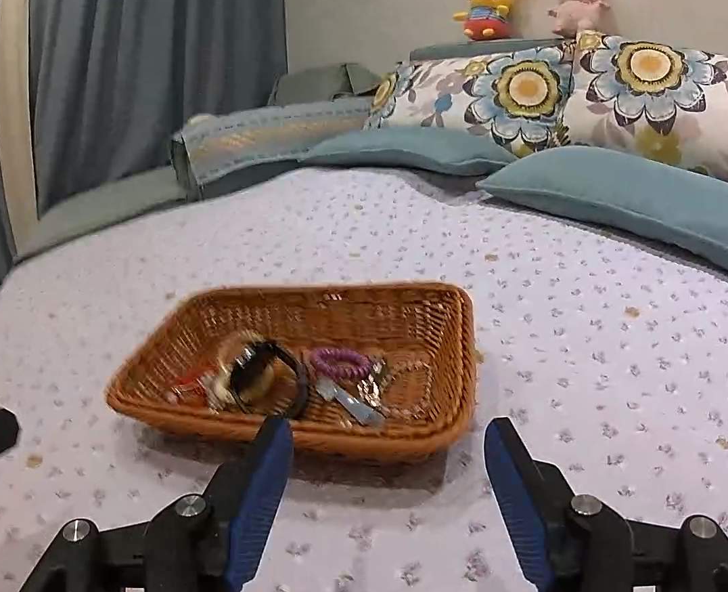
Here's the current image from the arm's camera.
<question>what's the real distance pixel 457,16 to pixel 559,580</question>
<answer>1533 millimeters.</answer>
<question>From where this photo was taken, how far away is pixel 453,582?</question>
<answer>187 millimeters.</answer>
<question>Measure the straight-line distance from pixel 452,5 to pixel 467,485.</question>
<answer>1613 millimeters.</answer>
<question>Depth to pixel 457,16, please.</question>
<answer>1172 millimeters.</answer>
